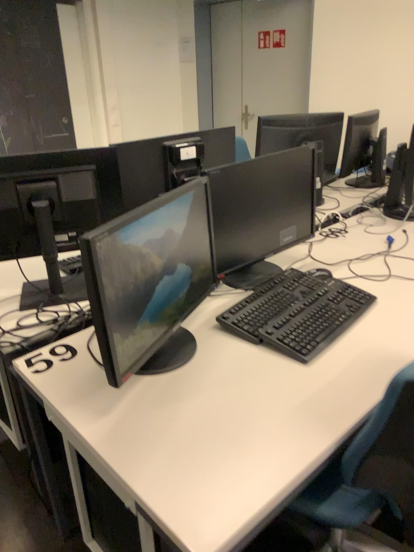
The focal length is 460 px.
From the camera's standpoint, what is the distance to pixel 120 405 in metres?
1.09

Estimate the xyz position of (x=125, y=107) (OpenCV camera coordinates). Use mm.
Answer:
(-782, -1566, 4422)

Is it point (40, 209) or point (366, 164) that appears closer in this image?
point (40, 209)

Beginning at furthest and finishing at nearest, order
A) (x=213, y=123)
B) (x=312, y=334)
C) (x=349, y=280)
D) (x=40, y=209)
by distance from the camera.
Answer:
(x=213, y=123), (x=349, y=280), (x=40, y=209), (x=312, y=334)

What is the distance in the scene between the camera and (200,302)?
4.79 feet

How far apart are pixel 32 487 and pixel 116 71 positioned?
364 cm

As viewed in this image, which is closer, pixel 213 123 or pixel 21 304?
pixel 21 304

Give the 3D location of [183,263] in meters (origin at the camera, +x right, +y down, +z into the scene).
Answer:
(-0.06, -0.02, 1.29)

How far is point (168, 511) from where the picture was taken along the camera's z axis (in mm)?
828

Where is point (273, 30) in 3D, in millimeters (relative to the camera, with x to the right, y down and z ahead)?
(589, -2085, 3982)

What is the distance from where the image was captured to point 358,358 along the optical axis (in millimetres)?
1234

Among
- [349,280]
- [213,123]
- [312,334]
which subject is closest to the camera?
[312,334]

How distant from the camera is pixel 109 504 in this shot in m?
1.20

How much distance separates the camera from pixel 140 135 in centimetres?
469

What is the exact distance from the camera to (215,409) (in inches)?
42.2

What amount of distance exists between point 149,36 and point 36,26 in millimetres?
1073

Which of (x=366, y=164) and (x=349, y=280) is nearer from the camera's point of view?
(x=349, y=280)

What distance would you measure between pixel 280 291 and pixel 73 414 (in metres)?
0.76

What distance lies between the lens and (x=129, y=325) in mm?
1062

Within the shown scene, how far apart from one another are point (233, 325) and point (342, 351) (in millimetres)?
317

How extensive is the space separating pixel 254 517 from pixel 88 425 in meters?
0.42

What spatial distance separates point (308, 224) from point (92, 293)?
1104 millimetres

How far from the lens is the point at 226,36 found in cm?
440
